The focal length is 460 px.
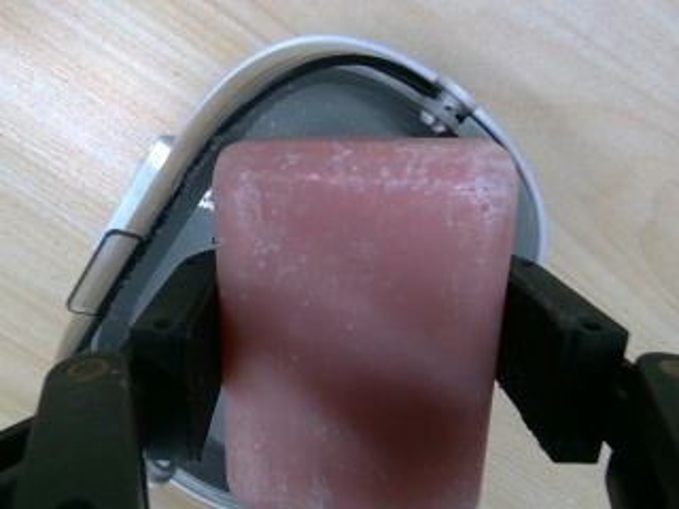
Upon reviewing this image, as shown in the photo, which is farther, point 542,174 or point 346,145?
point 542,174

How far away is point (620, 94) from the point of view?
139 millimetres

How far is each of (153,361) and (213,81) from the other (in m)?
0.10

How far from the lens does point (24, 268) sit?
0.16m

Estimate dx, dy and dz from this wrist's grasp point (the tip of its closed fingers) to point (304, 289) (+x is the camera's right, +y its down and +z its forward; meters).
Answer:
(-0.008, -0.001, -0.042)

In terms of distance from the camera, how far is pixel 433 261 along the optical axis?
2.70 inches

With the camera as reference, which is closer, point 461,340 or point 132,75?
point 461,340

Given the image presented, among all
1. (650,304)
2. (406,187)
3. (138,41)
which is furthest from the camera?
(650,304)

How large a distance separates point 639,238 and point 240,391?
14.0 cm

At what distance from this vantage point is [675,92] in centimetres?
13.9

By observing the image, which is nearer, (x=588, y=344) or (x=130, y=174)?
(x=588, y=344)

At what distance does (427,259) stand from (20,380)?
18.2 cm

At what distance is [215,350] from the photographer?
77 millimetres

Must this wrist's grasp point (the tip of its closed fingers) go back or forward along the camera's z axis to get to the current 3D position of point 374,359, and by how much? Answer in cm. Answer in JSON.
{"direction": "back", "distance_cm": 4.0}

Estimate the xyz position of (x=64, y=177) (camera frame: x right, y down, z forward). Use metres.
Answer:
(-0.091, -0.026, 0.147)

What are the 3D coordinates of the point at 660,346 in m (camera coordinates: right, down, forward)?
(0.113, 0.032, 0.168)

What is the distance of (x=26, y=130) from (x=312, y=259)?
12.7 cm

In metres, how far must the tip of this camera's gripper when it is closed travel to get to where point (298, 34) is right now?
0.07

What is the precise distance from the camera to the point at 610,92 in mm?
139

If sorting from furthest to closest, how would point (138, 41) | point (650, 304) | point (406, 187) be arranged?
point (650, 304) → point (138, 41) → point (406, 187)

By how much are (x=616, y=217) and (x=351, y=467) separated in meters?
0.12

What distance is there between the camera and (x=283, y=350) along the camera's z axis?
2.89 inches

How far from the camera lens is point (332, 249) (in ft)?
0.23

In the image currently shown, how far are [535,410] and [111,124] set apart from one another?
0.457 ft

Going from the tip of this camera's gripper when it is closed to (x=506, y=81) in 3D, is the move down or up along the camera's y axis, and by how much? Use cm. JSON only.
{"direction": "up", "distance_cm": 5.7}

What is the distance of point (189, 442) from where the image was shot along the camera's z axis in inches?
2.72

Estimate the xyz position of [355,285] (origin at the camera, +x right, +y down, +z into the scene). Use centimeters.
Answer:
(0.2, 0.5, 7.0)
